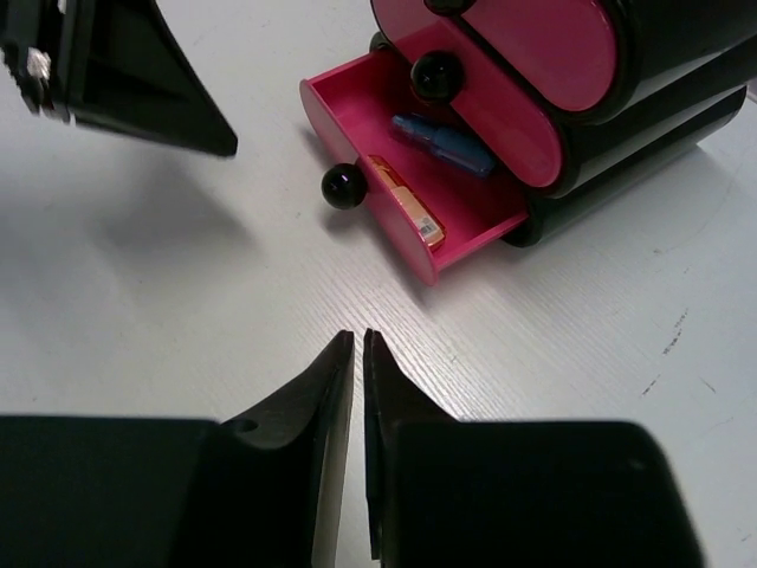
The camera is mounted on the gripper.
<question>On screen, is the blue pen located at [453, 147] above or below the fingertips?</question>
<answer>Above</answer>
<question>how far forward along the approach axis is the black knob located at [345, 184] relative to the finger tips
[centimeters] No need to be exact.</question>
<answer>16 centimeters</answer>
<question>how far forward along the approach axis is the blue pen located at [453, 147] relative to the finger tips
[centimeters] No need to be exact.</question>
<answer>21 centimeters</answer>
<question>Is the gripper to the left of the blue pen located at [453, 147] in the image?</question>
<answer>Yes</answer>
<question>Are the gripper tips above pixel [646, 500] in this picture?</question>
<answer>Yes</answer>
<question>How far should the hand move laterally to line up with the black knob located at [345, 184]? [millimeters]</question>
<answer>16 millimeters left</answer>
